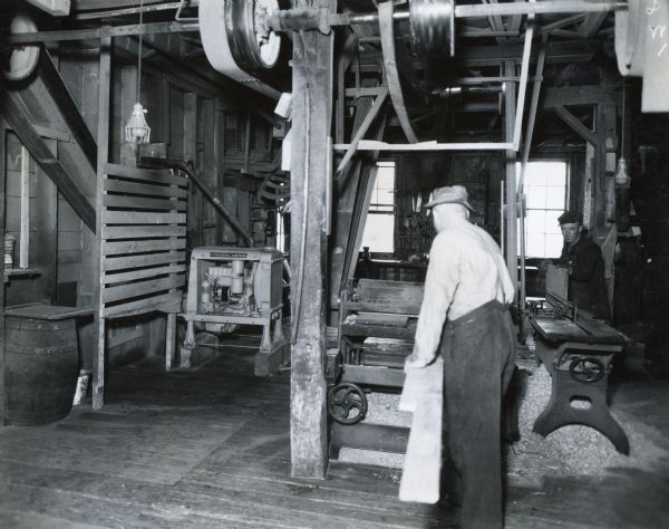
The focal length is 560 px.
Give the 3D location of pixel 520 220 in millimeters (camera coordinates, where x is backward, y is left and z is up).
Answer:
(-5824, -1920, 455)

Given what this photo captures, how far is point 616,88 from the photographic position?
7613mm

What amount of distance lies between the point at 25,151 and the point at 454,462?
511cm

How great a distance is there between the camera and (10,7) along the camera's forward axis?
16.6 feet

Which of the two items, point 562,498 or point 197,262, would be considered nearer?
point 562,498

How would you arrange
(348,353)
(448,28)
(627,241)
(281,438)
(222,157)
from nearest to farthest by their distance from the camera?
1. (448,28)
2. (281,438)
3. (348,353)
4. (222,157)
5. (627,241)

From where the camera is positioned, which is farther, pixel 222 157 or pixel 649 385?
pixel 222 157

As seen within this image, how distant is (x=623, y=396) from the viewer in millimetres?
6461

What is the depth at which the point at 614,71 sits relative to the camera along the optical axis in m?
7.61

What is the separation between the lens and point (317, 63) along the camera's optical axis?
386 centimetres

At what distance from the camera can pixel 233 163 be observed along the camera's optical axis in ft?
33.0

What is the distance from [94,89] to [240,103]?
3.40m

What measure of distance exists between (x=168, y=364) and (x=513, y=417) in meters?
4.27

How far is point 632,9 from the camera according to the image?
2973 millimetres

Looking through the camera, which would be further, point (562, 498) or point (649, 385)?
point (649, 385)

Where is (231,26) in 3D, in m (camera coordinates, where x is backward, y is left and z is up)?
(-3.65, 0.67, 1.54)

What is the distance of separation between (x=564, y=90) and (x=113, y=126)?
19.7ft

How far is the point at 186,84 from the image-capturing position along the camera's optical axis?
841 cm

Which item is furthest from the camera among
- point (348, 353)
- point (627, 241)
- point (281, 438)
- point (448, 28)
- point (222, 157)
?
point (627, 241)

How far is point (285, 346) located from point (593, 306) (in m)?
4.00

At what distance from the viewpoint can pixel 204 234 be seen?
29.9 feet

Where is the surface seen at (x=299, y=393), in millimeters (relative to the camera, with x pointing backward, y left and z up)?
(-4082, 255, -933)

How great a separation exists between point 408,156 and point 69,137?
8517 mm
